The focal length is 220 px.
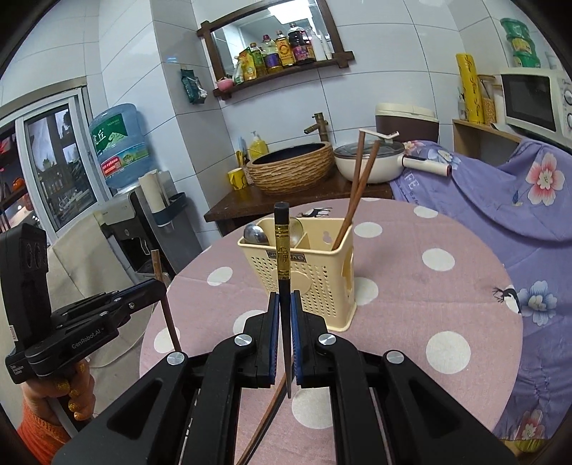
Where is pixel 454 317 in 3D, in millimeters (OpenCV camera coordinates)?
(256, 115, 245)

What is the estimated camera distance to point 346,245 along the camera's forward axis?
240mm

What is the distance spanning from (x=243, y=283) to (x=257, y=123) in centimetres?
98.0

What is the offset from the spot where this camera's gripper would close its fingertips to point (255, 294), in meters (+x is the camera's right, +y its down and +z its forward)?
(-0.062, 0.069, 0.296)

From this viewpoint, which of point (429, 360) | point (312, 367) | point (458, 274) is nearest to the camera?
point (312, 367)

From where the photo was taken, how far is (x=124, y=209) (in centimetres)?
74.2

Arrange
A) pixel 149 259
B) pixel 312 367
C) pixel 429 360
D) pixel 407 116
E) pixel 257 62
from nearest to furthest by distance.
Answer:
pixel 312 367 → pixel 429 360 → pixel 407 116 → pixel 257 62 → pixel 149 259

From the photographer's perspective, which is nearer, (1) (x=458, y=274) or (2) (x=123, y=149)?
(1) (x=458, y=274)

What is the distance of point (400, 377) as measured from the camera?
0.168 ft

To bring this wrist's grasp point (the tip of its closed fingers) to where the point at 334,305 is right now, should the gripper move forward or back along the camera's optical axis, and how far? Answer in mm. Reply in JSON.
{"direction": "forward", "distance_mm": 145}

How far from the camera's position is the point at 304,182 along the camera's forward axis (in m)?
0.82

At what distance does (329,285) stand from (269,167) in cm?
63.4

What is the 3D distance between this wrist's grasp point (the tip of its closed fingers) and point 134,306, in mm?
127

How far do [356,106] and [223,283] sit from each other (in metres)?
1.03

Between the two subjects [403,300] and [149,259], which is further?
[149,259]

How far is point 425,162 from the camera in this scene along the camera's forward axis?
57.2 cm

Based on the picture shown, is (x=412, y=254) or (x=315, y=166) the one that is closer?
(x=412, y=254)

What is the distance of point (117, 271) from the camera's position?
90.8cm

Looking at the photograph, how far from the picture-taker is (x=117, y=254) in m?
0.92

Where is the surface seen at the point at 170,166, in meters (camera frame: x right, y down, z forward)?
(-0.557, -0.362, 0.915)

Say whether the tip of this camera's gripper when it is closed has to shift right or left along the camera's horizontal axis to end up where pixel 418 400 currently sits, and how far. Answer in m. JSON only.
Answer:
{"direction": "right", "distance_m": 0.040}

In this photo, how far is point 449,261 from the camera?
33.8cm

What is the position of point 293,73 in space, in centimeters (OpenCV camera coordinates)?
(3.8, -86.4, 89.5)

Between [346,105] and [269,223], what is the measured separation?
95.9cm

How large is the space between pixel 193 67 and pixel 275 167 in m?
0.79

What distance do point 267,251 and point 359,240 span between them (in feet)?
0.94

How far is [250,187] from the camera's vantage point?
1110mm
